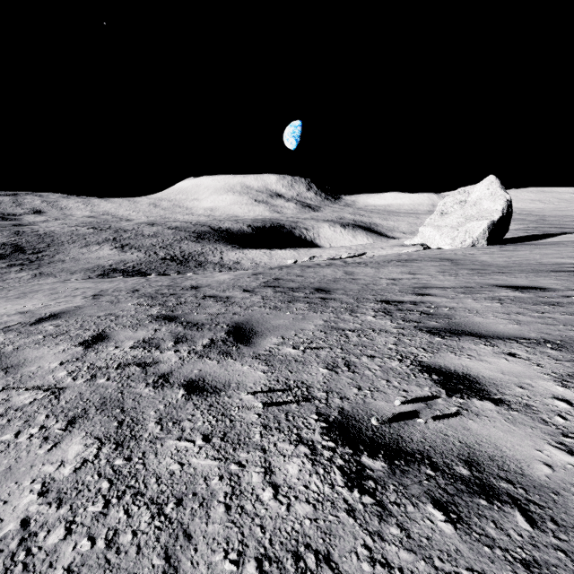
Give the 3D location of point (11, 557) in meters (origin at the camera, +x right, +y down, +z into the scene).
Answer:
(-1.05, 1.03, 1.09)

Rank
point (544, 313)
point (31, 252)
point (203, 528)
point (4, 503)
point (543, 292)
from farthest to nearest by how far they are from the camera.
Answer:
point (31, 252) > point (543, 292) > point (544, 313) > point (4, 503) > point (203, 528)

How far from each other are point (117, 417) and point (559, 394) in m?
3.01

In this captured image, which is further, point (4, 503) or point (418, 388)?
point (418, 388)

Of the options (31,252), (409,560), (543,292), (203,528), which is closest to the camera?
(409,560)

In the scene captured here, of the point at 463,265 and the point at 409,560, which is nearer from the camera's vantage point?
the point at 409,560

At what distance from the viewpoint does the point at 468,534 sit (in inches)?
43.0

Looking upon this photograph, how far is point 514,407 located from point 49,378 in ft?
12.3

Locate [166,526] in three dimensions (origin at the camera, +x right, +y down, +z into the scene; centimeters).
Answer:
(-49, 98, 117)

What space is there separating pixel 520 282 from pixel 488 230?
1793 cm

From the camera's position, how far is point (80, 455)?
1626 millimetres

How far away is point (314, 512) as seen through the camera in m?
1.21

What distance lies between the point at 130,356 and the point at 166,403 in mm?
1285

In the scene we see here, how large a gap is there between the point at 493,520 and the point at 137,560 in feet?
4.51

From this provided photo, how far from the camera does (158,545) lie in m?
1.10

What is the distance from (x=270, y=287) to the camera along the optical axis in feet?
27.4

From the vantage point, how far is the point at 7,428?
1.93 metres

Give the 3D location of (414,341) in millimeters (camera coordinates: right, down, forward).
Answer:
(1345, 571, 3020)

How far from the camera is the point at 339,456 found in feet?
4.97

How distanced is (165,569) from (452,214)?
28228mm

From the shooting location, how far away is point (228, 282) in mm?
10258

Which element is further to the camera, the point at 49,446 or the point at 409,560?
the point at 49,446

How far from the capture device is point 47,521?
1229 mm
